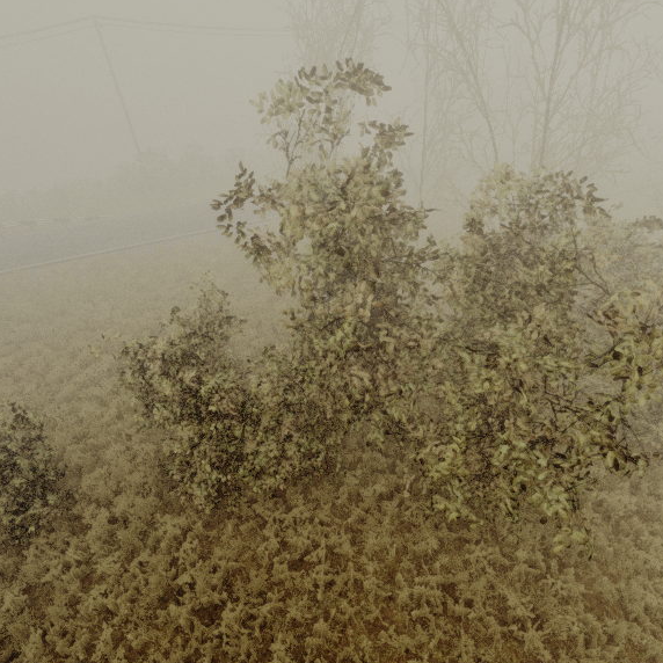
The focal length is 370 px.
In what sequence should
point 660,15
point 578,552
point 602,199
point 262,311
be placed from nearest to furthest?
point 602,199 → point 578,552 → point 262,311 → point 660,15

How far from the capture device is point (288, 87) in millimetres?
6116

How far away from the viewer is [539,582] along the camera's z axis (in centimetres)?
669

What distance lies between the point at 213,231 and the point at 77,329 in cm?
1154

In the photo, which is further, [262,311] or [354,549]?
[262,311]

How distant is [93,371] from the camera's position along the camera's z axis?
1244 centimetres

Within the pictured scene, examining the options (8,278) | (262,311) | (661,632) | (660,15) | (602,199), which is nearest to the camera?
(602,199)

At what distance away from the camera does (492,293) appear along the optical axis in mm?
6010

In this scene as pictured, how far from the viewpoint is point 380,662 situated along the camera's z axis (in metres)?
6.05

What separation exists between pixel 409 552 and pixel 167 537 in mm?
5087

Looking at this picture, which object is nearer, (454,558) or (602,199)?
(602,199)

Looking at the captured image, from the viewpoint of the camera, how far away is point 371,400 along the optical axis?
6.79 m

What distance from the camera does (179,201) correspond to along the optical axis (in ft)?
103

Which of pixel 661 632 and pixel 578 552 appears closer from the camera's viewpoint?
pixel 661 632

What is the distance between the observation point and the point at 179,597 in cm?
676

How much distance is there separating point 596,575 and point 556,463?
15.4ft

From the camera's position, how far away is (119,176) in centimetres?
3293

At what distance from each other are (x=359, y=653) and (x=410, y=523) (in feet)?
8.52

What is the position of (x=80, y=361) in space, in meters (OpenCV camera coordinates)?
(-9.27, 1.11, 13.54)

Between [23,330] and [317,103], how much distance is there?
15268mm

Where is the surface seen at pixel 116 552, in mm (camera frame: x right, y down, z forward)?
(-4452, 4579, 7431)
